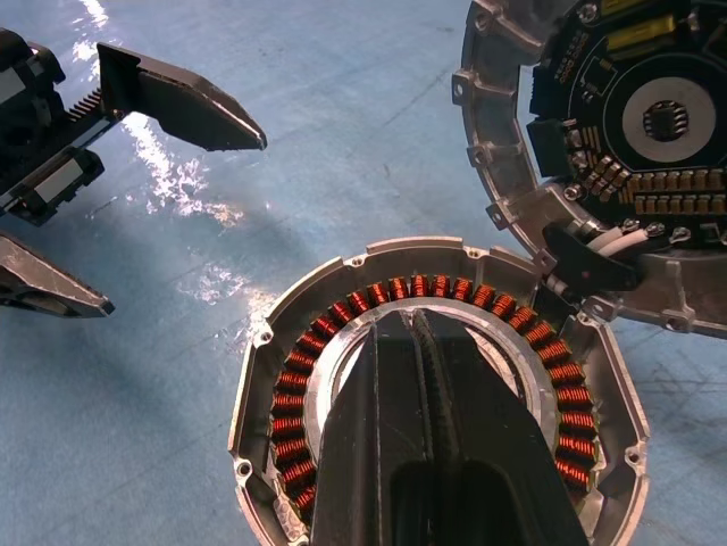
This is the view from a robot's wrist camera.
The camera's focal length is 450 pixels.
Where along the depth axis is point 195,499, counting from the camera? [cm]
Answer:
About 12.9 centimetres.
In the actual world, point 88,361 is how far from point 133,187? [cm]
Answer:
Around 9.7 centimetres.
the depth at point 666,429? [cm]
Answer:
About 12.5 centimetres from the camera.
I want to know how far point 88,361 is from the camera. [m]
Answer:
0.163 metres or so.
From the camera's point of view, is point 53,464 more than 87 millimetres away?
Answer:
yep
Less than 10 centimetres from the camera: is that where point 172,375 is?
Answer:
nope
